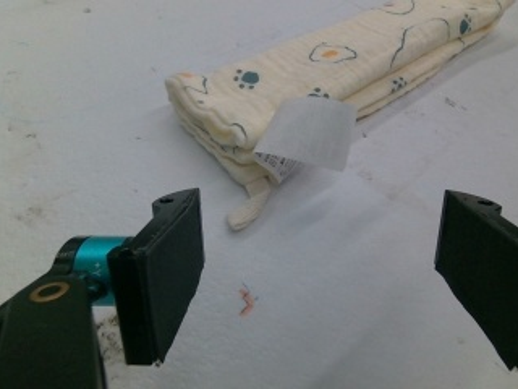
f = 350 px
Prompt: Quick check: width of the small white tag near (306, 136), in cm?
Response: 2.9 cm.

Prompt: Give me the depth of the cream printed cloth. Use cm.
Response: 21.0 cm.

Prompt: How long is the small white tag near (306, 136) please, in cm?
Response: 4.0 cm.

Prompt: The small white tag near (306, 136) and the cream printed cloth near (356, 62): distance, in cm?
Response: 8.7 cm.

